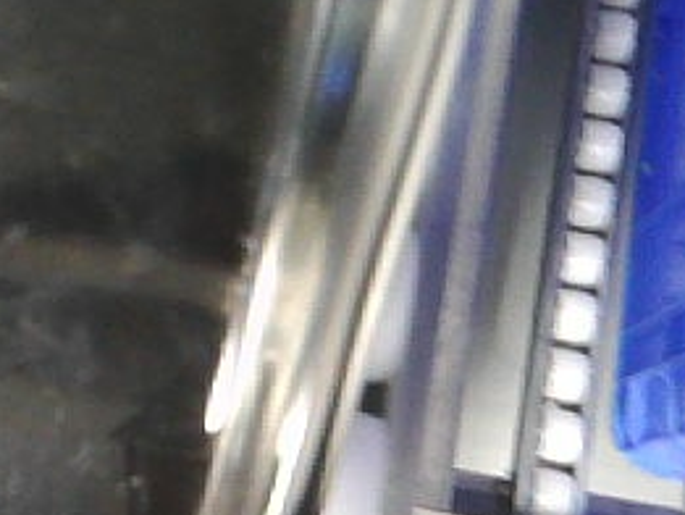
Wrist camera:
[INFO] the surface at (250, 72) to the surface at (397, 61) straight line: 1.7 cm
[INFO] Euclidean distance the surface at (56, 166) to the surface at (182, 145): 1.5 cm
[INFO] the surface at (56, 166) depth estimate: 15.2 cm
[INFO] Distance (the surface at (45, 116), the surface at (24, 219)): 1.2 cm
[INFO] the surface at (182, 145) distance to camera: 15.1 cm
